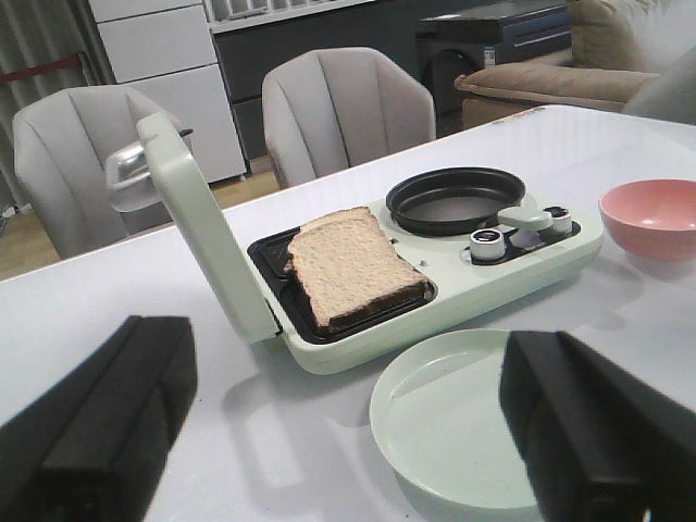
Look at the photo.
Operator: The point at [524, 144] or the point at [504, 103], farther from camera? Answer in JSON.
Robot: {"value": "point at [504, 103]"}
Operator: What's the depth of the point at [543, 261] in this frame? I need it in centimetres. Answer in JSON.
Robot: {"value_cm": 51.8}
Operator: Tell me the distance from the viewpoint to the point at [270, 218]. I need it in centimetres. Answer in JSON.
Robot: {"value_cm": 87.4}
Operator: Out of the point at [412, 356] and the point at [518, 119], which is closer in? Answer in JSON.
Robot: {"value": "point at [412, 356]"}
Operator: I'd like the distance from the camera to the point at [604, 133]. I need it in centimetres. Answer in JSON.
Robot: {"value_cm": 97.2}
